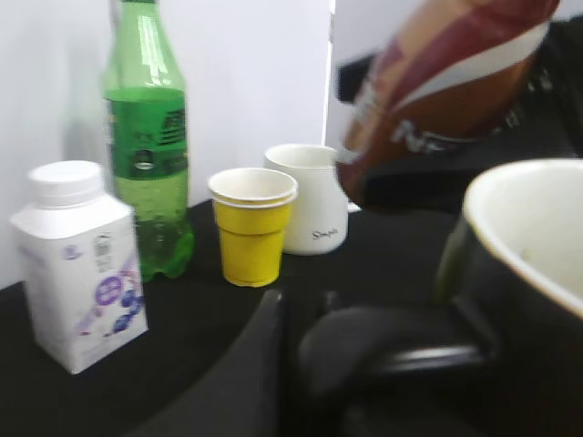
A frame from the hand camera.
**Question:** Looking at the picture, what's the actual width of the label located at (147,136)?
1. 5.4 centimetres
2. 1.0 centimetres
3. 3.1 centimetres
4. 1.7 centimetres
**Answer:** 1

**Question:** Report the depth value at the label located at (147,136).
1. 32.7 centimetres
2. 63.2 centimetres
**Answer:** 1

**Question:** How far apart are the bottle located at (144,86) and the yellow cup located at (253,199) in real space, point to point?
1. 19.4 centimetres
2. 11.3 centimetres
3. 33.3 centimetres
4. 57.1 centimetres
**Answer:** 2

